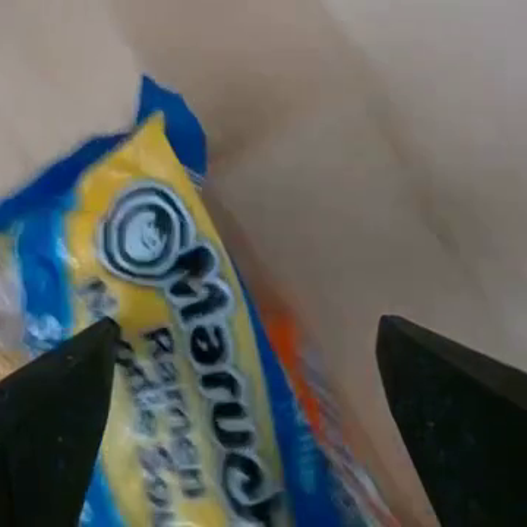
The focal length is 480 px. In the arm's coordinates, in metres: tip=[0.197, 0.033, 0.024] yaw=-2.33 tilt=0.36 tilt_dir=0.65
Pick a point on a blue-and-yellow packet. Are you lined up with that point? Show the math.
Blue-and-yellow packet: at (95, 246)
Spot straight below the gripper: (249, 345)
Gap right in the image ≈ -0.033 m
Gap up in the image ≈ 0.023 m
Image right, in the arm's axes = (cos(yaw), sin(yaw)) = (cos(-2.33), sin(-2.33)) = (-0.688, -0.725)
Image up, in the arm's axes = (-sin(yaw), cos(yaw)) = (0.725, -0.688)
Move = gap right · image right + gap up · image up = -0.033 · (-0.688, -0.725) + 0.023 · (0.725, -0.688) = (0.039, 0.008) m
New position = tip + move = (0.197, 0.033) + (0.039, 0.008) = (0.236, 0.041) m
Length of the move = √(0.039² + 0.008²) = 0.040 m
Lined up (within 0.02 m)? 0.040 ≥ 0.02, so no
